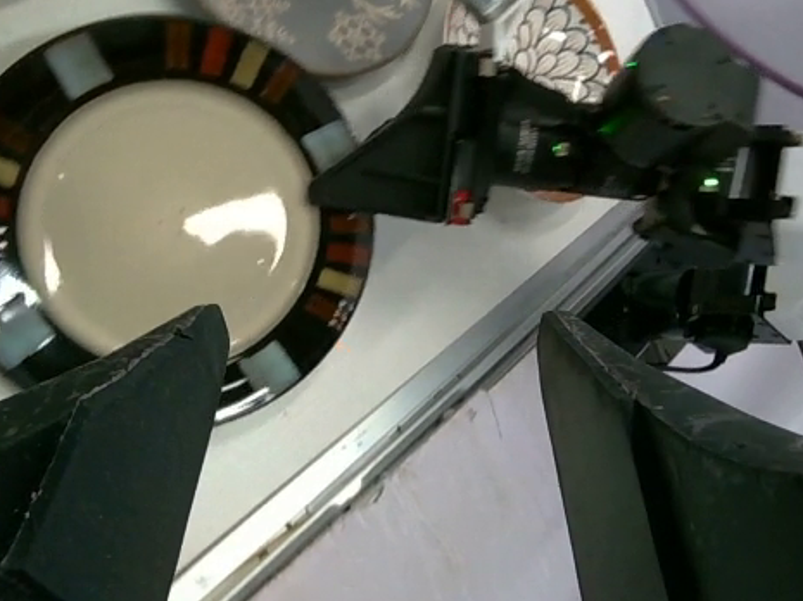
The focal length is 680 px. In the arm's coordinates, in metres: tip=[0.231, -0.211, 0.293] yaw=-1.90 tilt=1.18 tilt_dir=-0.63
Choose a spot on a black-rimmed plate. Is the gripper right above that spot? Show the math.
Black-rimmed plate: at (130, 171)
Where the gripper would land: (97, 359)
Gap right in the picture ≈ 0.005 m
Gap up in the picture ≈ 0.105 m
Picture right, in the arm's axes = (cos(yaw), sin(yaw)) = (cos(-1.90), sin(-1.90)) = (-0.323, -0.946)
Picture up, in the arm's axes = (-sin(yaw), cos(yaw)) = (0.946, -0.323)
Move = gap right × picture right + gap up × picture up = 0.005 × (-0.323, -0.946) + 0.105 × (0.946, -0.323) = (0.098, -0.039) m
Target = tip + move = (0.231, -0.211) + (0.098, -0.039) = (0.329, -0.250) m
Distance to move = √(0.098² + (-0.039)²) = 0.105 m
Lined up (within 0.02 m)? 0.105 ≥ 0.02, so no
